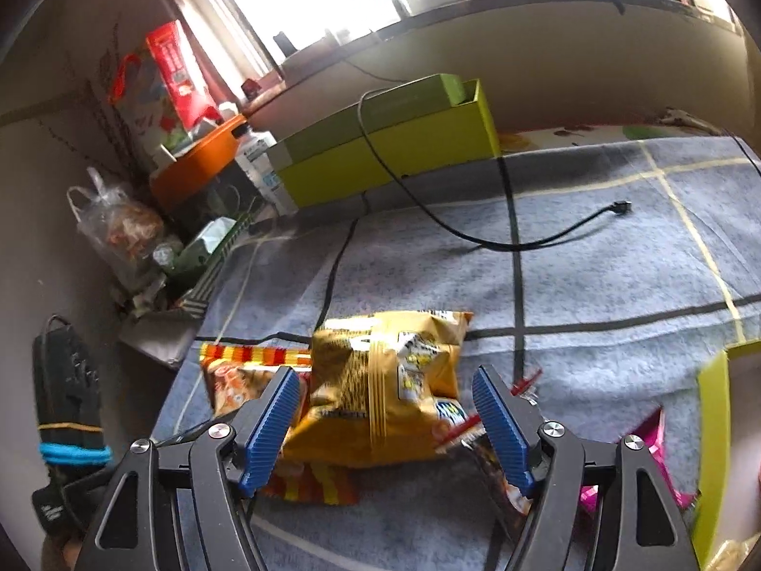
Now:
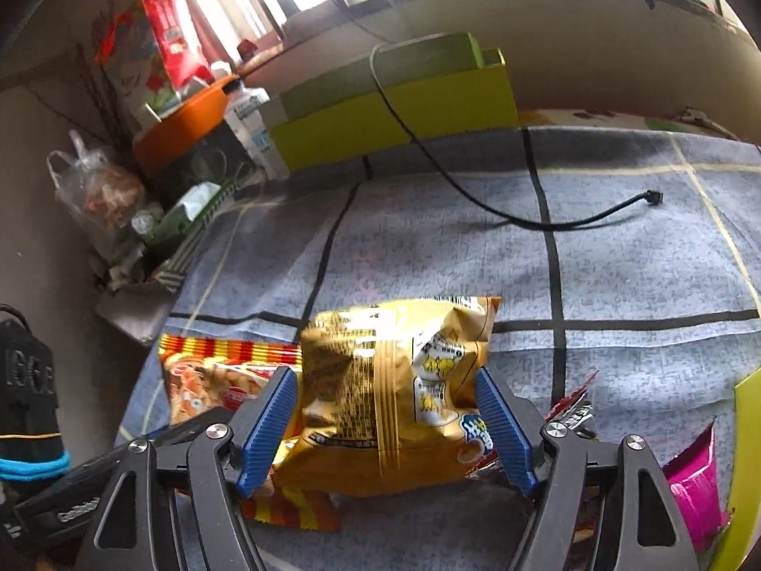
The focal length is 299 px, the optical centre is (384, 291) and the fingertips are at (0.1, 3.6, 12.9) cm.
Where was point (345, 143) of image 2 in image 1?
[344, 181]
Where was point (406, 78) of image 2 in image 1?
[390, 122]
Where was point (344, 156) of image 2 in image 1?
[344, 194]
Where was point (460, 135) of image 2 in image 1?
[443, 169]
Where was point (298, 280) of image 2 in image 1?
[308, 305]
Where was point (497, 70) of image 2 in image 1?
[470, 106]
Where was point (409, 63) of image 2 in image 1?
[393, 107]
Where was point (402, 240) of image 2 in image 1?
[393, 268]
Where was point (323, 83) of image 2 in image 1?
[321, 128]
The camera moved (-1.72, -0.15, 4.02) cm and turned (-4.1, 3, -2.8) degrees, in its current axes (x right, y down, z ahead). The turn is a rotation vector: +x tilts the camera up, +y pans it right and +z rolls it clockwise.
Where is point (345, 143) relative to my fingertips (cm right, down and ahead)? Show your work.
In image 1: (344, 181)
Lens distortion: too large to triangulate
Depth by eye ~ 28.6 cm
Right of the camera ~ -4.1 cm
Down from the camera ~ -15.5 cm
From the fingertips = (right, down, depth) - fingertips = (-4.1, -15.5, 28.6) - (0.1, 3.6, 12.9) = (-4.2, -19.1, 15.7) cm
Between the fingers? no
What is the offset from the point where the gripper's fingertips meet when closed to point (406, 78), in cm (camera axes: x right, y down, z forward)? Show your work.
In image 1: (390, 122)
Lens distortion: too large to triangulate
Depth by eye ~ 21.1 cm
Right of the camera ~ 1.9 cm
Down from the camera ~ -18.5 cm
From the fingertips = (right, down, depth) - fingertips = (1.9, -18.5, 21.1) - (0.1, 3.6, 12.9) = (1.8, -22.1, 8.2) cm
Between the fingers? no
